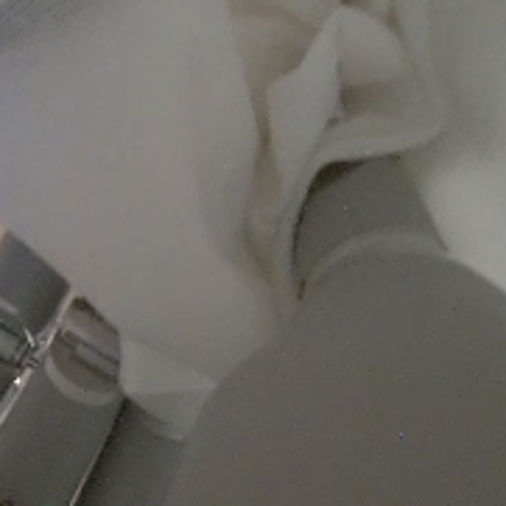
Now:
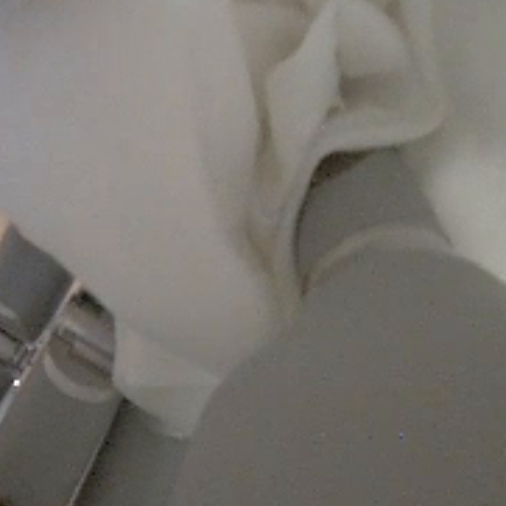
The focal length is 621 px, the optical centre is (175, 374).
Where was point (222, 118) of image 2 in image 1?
moved
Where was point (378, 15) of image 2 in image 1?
moved
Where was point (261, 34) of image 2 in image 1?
moved
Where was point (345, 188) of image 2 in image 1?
moved
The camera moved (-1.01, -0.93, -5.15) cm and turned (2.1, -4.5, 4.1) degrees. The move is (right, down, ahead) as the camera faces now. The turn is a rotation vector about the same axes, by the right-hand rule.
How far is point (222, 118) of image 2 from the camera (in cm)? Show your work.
Same point in image 1: it moved, so can't triangulate
Depth ≈ 8.2 cm
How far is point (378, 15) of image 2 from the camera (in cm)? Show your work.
Same point in image 1: it moved, so can't triangulate
Depth ≈ 8.9 cm
